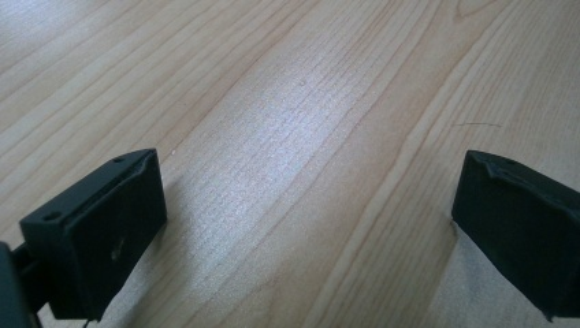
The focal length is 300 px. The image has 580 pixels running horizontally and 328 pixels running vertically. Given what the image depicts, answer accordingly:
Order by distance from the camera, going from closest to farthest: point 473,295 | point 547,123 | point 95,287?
point 95,287
point 473,295
point 547,123

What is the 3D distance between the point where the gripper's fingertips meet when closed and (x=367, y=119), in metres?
0.029

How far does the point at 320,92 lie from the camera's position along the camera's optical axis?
0.118m

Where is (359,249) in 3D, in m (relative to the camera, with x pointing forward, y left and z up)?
(0.095, -0.022, -0.027)

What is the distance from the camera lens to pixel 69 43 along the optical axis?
0.403 ft

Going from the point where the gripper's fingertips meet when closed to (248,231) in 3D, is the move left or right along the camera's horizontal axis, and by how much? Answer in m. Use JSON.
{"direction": "left", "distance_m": 0.018}

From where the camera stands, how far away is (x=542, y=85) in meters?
0.124

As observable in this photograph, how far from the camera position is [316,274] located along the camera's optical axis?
0.300ft

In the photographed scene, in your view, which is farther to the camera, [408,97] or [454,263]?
[408,97]

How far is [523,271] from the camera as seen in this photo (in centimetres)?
6.7

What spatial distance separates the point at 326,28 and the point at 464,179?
0.088m

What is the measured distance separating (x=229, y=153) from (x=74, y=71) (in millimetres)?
73

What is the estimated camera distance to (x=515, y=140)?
0.371 ft

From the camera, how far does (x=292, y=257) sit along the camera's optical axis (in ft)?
0.306

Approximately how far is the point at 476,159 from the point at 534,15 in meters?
0.115

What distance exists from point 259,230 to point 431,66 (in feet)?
0.325

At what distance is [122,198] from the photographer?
0.218ft

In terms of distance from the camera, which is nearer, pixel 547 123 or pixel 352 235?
pixel 352 235

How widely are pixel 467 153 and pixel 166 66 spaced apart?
0.113 m

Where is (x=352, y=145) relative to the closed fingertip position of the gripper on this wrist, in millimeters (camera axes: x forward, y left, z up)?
(2, -18, 2)

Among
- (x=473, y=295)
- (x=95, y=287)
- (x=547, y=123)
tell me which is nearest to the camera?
(x=95, y=287)

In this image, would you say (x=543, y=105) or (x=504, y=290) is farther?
(x=543, y=105)

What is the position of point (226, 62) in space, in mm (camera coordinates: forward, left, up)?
(122, 26, 42)

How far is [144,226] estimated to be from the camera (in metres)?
0.075

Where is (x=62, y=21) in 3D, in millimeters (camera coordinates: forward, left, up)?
(127, 98, 62)

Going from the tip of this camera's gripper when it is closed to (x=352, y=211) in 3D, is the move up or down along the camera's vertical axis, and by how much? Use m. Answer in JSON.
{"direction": "down", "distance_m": 0.020}

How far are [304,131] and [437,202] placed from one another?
0.053m
